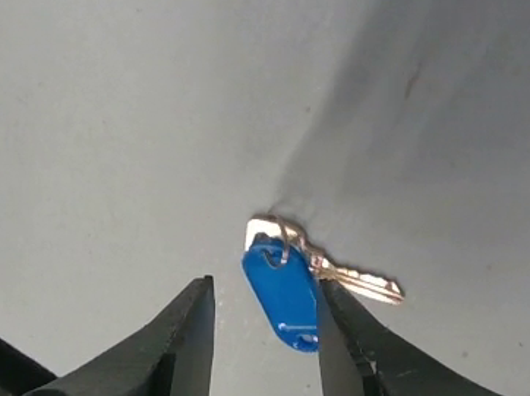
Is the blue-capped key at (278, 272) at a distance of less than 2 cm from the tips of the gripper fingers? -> no
